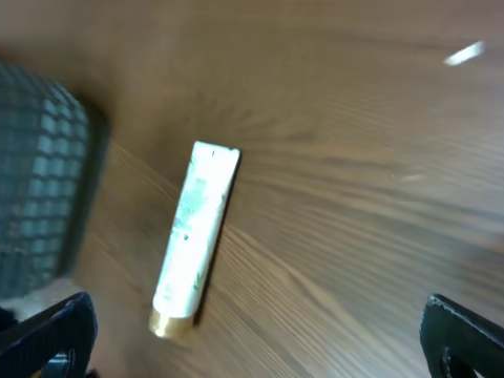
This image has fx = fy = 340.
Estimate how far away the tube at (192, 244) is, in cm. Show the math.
Actual span ≈ 21.6 cm
Edges: (168, 338), (218, 145)
Span in pixels = √((218 − 168)² + (338 − 145)²) = 199 px
Depth = focal length × actual span / span in pixels = 340 × 21.6 / 199 = 36.9 cm
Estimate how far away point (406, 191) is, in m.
0.248
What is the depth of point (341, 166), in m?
0.284
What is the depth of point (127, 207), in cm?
51.3
